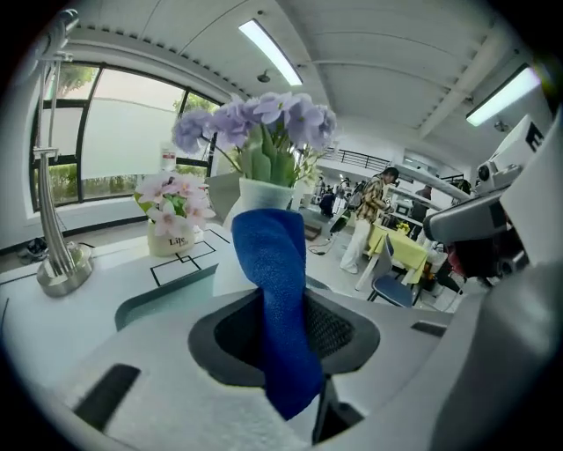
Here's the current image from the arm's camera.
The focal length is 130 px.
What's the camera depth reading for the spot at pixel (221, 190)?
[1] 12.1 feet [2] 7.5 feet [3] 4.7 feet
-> 2
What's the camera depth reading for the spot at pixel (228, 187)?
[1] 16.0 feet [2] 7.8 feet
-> 2
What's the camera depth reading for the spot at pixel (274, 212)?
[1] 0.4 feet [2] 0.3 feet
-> 1
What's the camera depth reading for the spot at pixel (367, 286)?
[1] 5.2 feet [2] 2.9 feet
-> 1
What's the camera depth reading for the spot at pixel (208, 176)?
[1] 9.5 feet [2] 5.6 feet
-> 1
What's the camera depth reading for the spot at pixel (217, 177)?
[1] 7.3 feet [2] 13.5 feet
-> 1
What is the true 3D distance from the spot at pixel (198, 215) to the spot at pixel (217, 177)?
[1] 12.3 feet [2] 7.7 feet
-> 2
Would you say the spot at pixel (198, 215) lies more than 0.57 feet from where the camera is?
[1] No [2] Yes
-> 2
